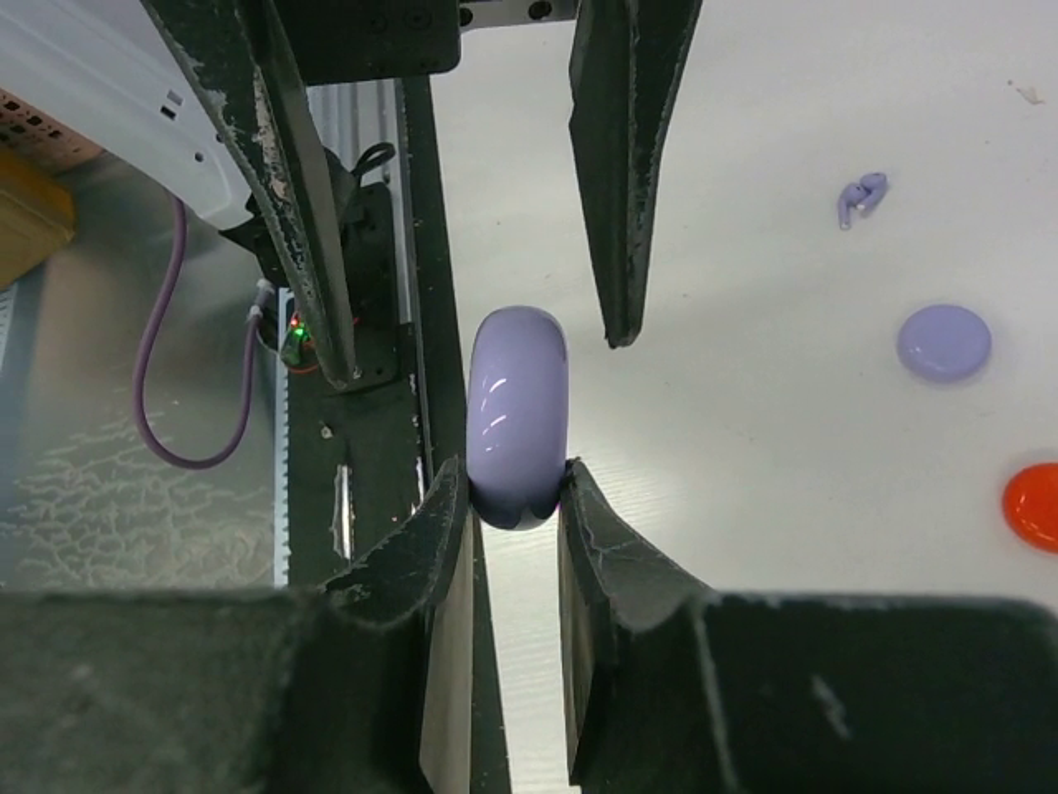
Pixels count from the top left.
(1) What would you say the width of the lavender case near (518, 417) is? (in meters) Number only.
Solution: 0.019
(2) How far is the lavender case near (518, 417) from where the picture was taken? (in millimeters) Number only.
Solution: 120
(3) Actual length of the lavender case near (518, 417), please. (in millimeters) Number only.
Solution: 45
